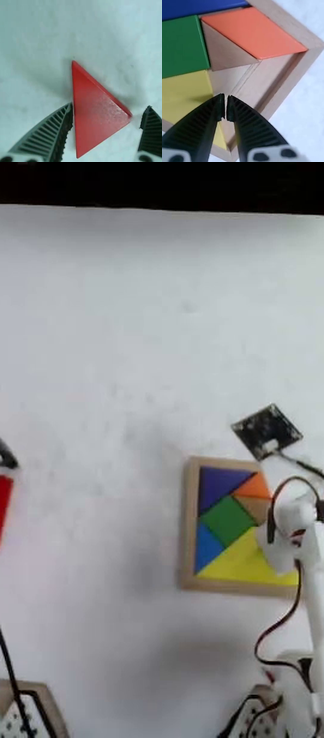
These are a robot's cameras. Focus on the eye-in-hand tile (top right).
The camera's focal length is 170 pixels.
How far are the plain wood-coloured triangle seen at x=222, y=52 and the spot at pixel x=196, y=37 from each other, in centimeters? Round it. 2 centimeters
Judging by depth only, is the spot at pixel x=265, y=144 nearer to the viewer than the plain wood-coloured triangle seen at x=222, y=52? yes
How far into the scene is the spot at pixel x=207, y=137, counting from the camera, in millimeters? 93 millimeters
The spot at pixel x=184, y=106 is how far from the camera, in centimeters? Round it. 13 centimeters
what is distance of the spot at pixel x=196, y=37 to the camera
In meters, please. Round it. 0.11 meters
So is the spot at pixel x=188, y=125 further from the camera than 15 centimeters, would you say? no
